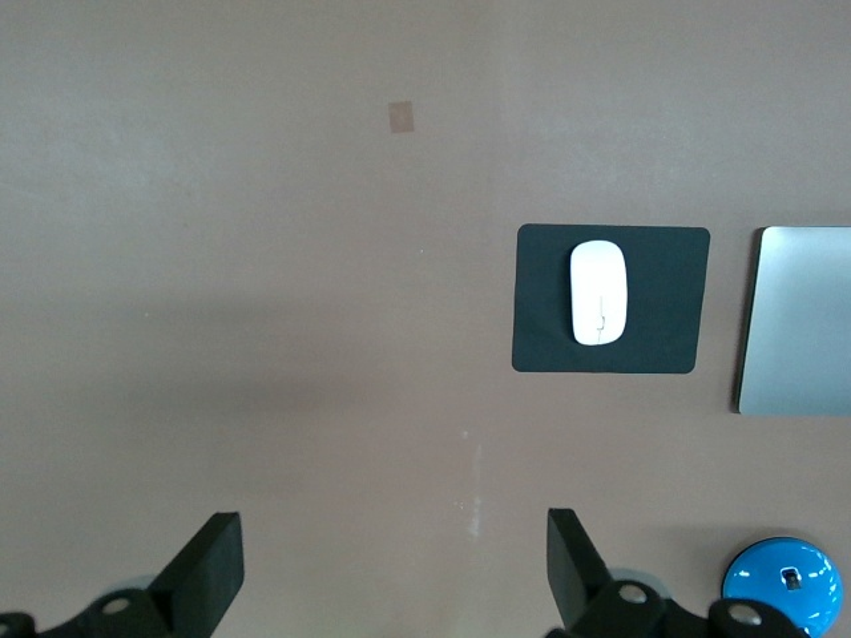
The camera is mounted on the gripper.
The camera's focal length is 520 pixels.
What's the actual width across the white mouse? No need to be exact. Don't use digits.
Six centimetres.
Camera-to-white mouse range? No need to be exact. Don't use digits.
Fifty-four centimetres.
How long is the white mouse physically? No need to be exact. Don't use digits.
Eleven centimetres.
